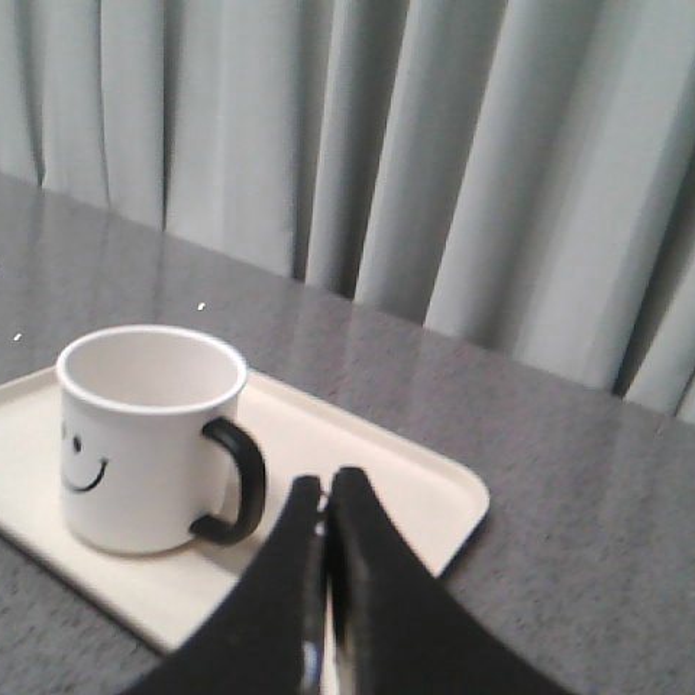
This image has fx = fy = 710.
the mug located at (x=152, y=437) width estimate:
0.094 m.
